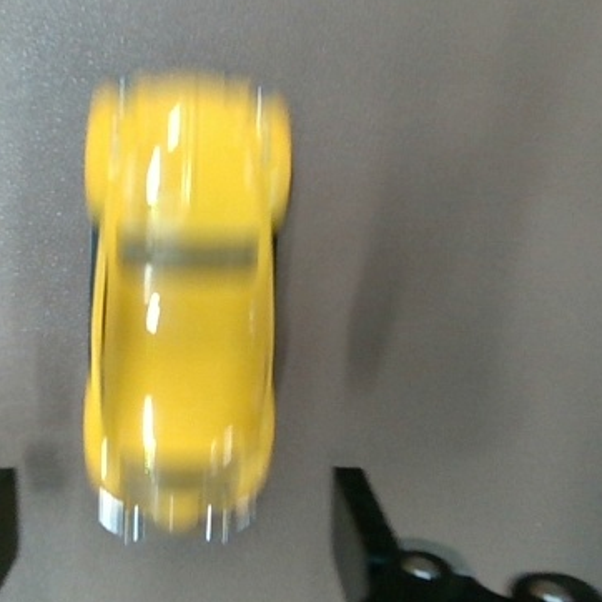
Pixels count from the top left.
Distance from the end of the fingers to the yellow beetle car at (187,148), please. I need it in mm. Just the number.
90
